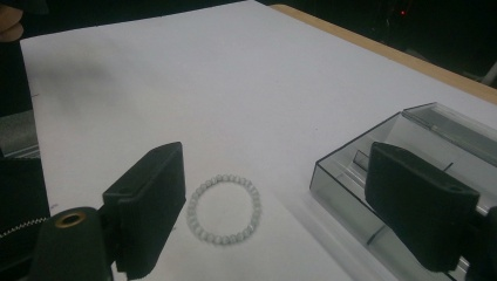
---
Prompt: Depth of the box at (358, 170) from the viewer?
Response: 24.0 centimetres.

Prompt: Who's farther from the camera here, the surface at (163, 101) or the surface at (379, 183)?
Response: The surface at (163, 101), it's more distant.

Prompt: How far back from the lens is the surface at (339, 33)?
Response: The camera is 55.1 centimetres from the surface at (339, 33).

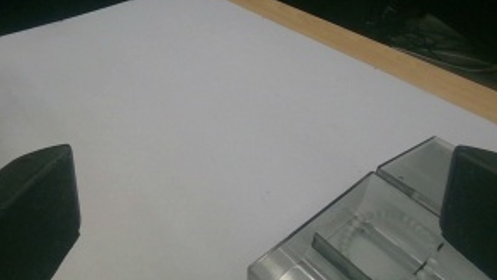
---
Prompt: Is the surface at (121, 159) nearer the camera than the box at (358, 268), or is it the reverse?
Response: Closer: the box at (358, 268)

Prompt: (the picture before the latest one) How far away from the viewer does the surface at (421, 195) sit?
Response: 7.2 centimetres or so.

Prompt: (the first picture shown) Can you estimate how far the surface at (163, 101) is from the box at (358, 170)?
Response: That's roughly 24.1 centimetres.

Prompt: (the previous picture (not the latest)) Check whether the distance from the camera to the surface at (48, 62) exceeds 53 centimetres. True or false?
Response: false

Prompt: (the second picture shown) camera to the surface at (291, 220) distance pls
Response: Somewhere near 29.4 centimetres.

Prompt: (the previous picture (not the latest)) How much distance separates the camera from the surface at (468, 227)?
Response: 6.5 centimetres or so.

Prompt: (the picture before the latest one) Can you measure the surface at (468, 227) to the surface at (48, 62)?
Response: approx 50.6 centimetres

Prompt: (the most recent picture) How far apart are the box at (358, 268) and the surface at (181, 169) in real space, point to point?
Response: Around 16.6 centimetres.

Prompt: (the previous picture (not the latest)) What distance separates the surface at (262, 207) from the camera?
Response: That's 21.8 centimetres.

